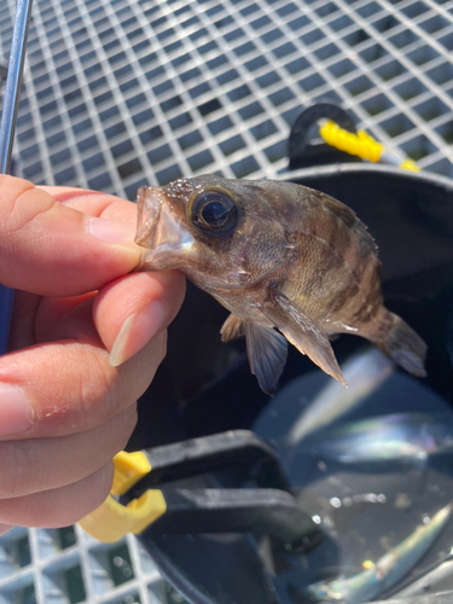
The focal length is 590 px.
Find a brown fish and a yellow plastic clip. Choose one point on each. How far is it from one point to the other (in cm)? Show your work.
Brown fish: pixel (276, 267), depth ≈ 16.7 cm
Yellow plastic clip: pixel (129, 514), depth ≈ 18.3 cm
Difference across the image ≈ 8.8 cm
Depth difference = 18.3 - 16.7 = 1.6 cm
Distance = √(difference across the image² + depth difference²) = √(8.8² + 1.6²) = 8.9 cm
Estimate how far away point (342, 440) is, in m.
0.271
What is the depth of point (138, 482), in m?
0.196
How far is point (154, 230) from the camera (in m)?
0.153
